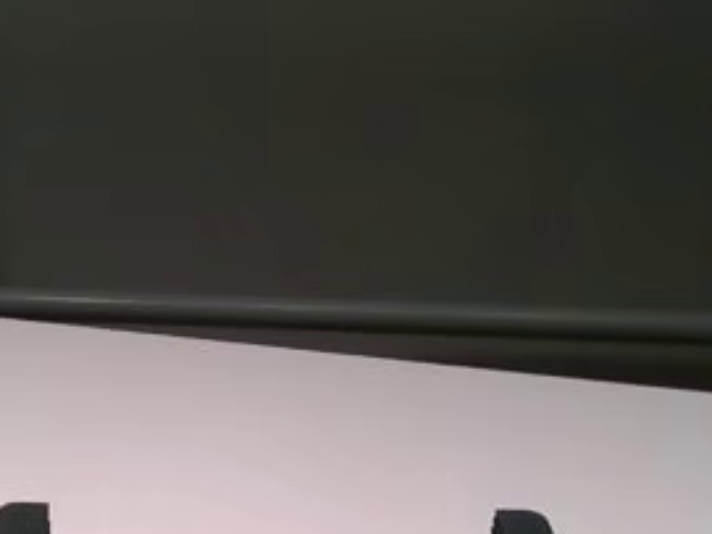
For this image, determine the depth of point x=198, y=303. about 77.6 centimeters
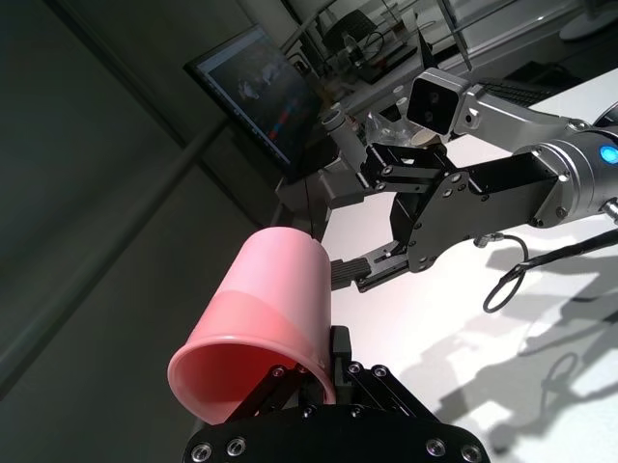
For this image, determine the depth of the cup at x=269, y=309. about 14.1 centimeters
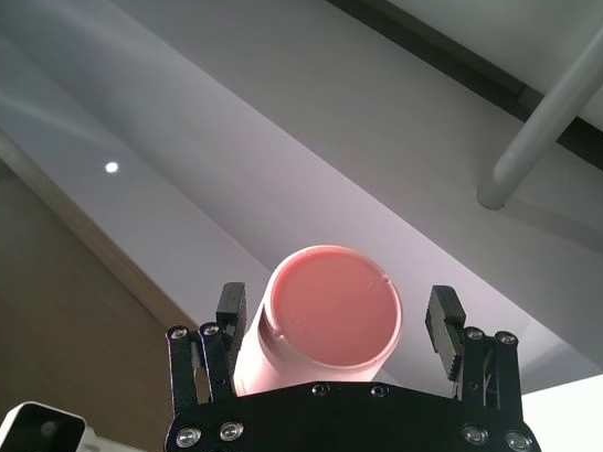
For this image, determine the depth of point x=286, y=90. about 81.7 centimeters
